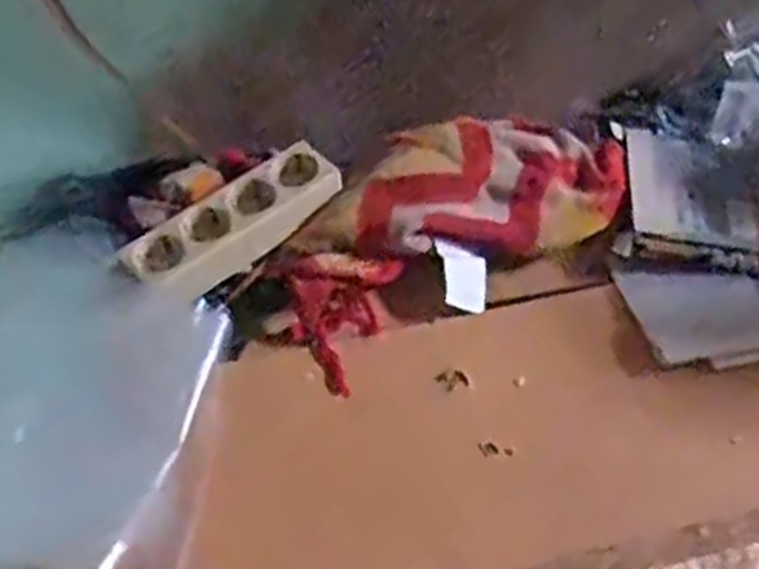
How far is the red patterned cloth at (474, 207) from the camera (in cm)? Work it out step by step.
Edge pixels: (264, 337), (576, 136)
True size ≈ 31.1 cm
Apparent size = sqrt((576 - 264)^2 + (337 - 136)^2) = 371 px
Focal length ≈ 960 px
Distance from the camera = focal length * true size / apparent size = 960 * 31.1 / 371 = 80.5 cm
